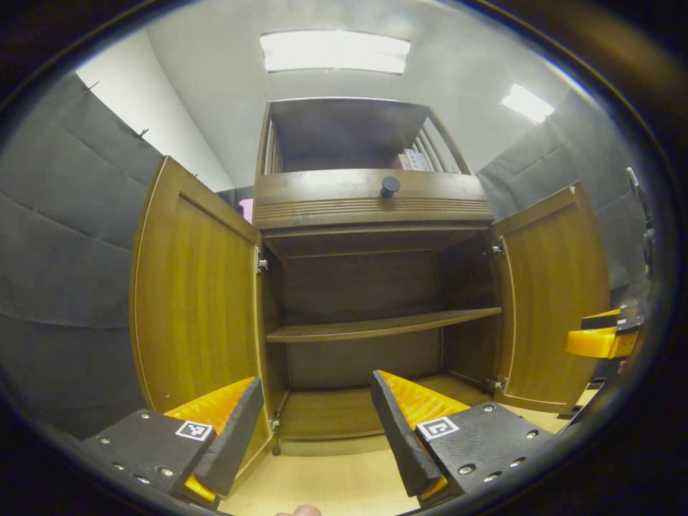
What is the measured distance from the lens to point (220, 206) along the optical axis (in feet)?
0.919

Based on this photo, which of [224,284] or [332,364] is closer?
[224,284]

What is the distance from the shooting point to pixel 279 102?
533mm

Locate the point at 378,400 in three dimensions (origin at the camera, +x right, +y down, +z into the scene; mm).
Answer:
(26, 101, 118)

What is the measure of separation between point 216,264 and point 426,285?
1.906 feet

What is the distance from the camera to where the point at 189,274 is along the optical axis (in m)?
0.205

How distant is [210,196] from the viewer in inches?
10.00

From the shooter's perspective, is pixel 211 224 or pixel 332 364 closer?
pixel 211 224

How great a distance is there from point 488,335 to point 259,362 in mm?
499

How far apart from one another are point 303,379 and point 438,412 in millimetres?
648

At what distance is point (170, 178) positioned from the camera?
6.78 inches

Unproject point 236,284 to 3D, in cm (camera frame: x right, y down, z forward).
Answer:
(-16.1, 4.5, 31.5)

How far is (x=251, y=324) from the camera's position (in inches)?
13.56

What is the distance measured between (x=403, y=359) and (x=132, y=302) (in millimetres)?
678

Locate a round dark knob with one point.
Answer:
(388, 186)

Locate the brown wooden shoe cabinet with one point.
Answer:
(370, 208)

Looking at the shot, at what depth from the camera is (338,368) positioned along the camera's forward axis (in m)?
0.610

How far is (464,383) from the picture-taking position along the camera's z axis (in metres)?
0.461
